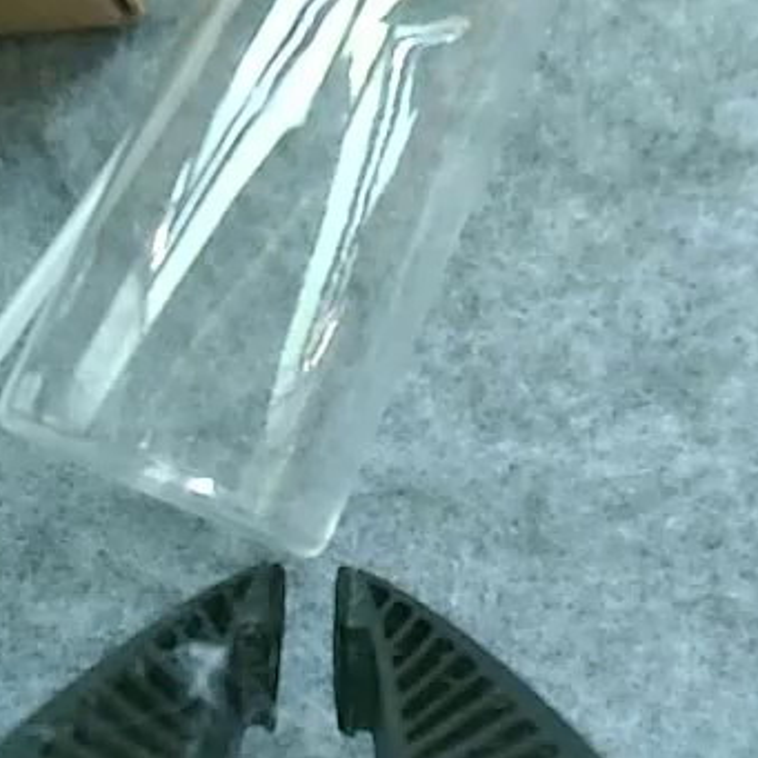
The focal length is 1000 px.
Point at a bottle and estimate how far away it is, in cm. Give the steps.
Pixel: (238, 285)
Edges: (151, 106), (454, 239)
Apparent size = sqrt((454 - 151)^2 + (239 - 106)^2) = 331 px
Physical size ≈ 4.9 cm
Distance from the camera = focal length * physical size / apparent size = 1000 * 4.9 / 331 = 14.8 cm
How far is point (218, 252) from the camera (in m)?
0.144
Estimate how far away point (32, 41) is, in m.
0.151
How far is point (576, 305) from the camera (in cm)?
14.3
